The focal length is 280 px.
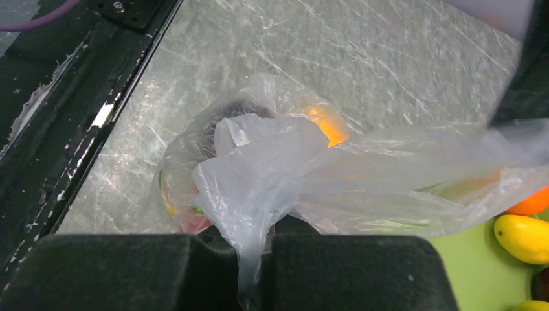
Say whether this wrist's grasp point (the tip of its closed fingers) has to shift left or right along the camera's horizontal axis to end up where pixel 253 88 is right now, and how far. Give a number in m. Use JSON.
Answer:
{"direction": "left", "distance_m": 0.023}

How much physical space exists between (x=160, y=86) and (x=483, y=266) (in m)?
0.494

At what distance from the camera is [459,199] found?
103 millimetres

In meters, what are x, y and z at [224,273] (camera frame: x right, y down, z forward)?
(-0.009, 0.020, 0.047)

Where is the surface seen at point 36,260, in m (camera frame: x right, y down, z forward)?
(-0.028, 0.012, 0.032)

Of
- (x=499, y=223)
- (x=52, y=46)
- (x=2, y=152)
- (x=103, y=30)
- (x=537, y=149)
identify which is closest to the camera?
(x=537, y=149)

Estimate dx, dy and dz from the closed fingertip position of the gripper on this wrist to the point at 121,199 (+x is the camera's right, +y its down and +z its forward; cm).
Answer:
(-15.7, 2.8, 13.8)

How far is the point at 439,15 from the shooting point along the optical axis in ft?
1.818

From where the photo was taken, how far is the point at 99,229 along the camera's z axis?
0.896 feet

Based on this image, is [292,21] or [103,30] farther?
[292,21]

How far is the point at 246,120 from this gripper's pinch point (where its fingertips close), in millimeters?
53

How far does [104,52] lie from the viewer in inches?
12.95

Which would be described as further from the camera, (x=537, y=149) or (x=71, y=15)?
(x=71, y=15)

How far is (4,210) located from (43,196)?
29 millimetres

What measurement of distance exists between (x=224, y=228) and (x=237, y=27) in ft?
1.237

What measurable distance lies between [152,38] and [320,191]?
34.0 cm

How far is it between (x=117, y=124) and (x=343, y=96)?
0.298m

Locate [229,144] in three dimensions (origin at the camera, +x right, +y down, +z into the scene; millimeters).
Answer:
(-30, -6, 171)

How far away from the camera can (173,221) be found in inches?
11.60

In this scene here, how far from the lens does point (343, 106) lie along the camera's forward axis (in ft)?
1.345

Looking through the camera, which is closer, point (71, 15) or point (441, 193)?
point (441, 193)

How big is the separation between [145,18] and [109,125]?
14.8 cm

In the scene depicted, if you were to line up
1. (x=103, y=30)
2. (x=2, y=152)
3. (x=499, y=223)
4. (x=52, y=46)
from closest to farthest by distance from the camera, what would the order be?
(x=2, y=152), (x=52, y=46), (x=103, y=30), (x=499, y=223)

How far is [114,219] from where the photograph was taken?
279 millimetres

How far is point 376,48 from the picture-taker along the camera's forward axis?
46.9cm

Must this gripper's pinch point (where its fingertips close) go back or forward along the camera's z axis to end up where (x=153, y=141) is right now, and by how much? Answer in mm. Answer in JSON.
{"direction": "forward", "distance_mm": 166}

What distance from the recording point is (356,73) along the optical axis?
0.439m
